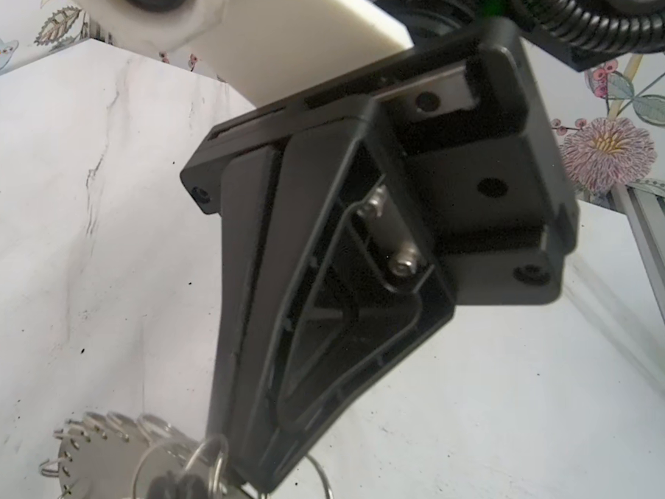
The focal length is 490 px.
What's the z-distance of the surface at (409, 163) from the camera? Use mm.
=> It's about 144 millimetres away.
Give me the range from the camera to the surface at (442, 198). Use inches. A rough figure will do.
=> 6 inches or so.
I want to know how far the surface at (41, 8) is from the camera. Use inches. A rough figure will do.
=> The depth is 24 inches.
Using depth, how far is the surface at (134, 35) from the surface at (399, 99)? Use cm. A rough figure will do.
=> 7 centimetres
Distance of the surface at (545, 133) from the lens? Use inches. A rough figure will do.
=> The surface at (545, 133) sits about 6 inches away.
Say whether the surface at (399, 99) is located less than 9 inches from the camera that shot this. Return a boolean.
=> true
